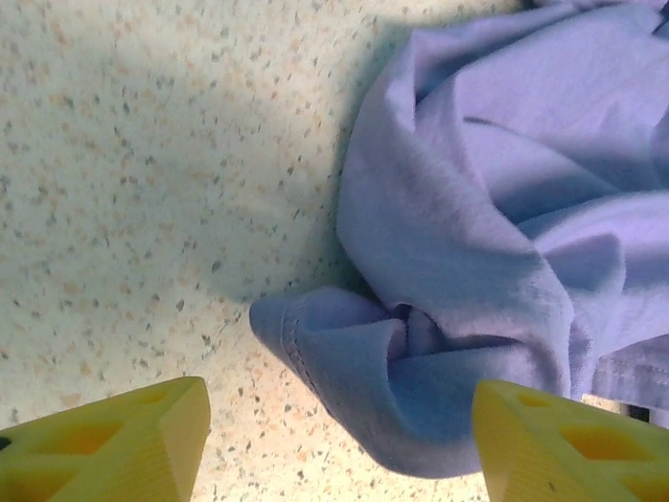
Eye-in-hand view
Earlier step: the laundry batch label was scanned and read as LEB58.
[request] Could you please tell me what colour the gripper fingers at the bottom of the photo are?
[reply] Yellow
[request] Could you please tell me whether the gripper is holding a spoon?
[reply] No, there is no spoon in the gripper.
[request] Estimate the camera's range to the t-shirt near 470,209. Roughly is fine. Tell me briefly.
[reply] About 14cm.
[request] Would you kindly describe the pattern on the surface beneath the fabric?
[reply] The surface is pale with many small brown, tan and grey speckles.
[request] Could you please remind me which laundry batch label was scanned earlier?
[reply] LEB58
